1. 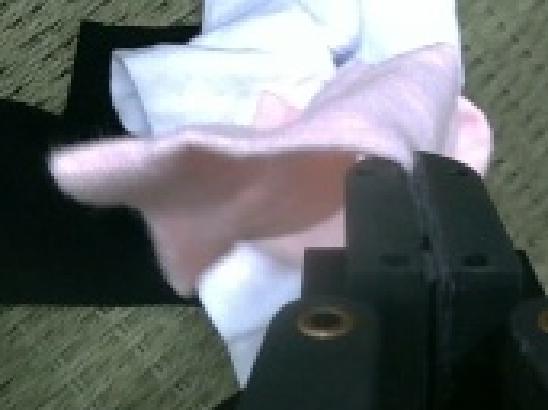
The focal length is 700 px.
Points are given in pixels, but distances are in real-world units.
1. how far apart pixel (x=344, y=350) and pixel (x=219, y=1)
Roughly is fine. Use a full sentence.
In the real scene, pixel (x=344, y=350) and pixel (x=219, y=1) are separated by 27cm, point to point.
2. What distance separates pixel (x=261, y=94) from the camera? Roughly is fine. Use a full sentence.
The camera is separated from pixel (x=261, y=94) by 28cm.
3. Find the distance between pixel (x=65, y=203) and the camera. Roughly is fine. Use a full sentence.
From the look of it, pixel (x=65, y=203) is 28cm from the camera.
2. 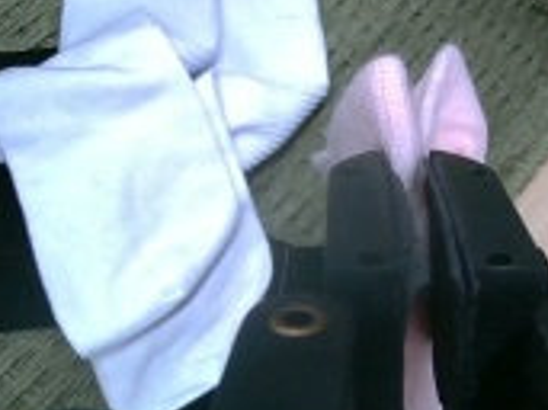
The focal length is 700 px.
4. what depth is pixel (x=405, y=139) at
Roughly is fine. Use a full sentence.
From where the picture was taken, pixel (x=405, y=139) is about 12cm away.
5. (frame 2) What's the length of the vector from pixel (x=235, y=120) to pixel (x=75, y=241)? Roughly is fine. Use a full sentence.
Going straight from pixel (x=235, y=120) to pixel (x=75, y=241) covers 8cm.
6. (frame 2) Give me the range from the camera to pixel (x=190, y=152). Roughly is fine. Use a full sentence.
From the look of it, pixel (x=190, y=152) is 29cm from the camera.
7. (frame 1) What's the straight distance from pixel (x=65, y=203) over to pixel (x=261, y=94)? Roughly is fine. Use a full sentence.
The Euclidean distance from pixel (x=65, y=203) to pixel (x=261, y=94) measures 9cm.
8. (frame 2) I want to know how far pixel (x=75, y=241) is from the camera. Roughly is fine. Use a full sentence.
The camera is separated from pixel (x=75, y=241) by 27cm.
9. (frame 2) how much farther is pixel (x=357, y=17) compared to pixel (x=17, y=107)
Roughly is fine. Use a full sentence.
The extra depth of pixel (x=357, y=17) over pixel (x=17, y=107) is 7cm.
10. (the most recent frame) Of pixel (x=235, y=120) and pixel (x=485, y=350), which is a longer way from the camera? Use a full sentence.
Depth comparison of pixel (x=235, y=120) and pixel (x=485, y=350): the farther is pixel (x=235, y=120).
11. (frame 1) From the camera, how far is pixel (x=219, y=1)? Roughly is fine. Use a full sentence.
Looking through the camera, pixel (x=219, y=1) is about 31cm away.
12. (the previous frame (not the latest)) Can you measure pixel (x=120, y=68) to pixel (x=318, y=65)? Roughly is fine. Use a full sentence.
A string stretched from pixel (x=120, y=68) to pixel (x=318, y=65) would measure 8cm.
